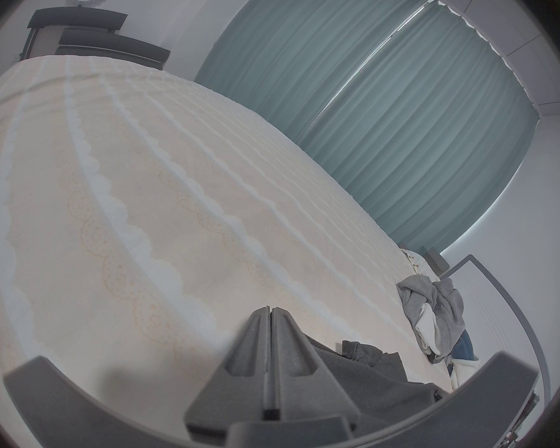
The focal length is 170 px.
What distance is the spot at pixel (208,165) from the camera at? Reply in plain English.
Close to 18.6 centimetres.
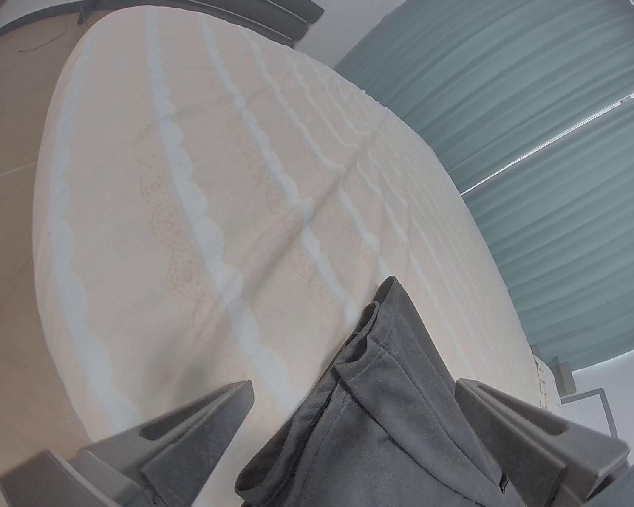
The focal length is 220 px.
What distance is the spot at pixel (210,312) from the camera at? Reply in plain English.
Close to 10.2 centimetres.
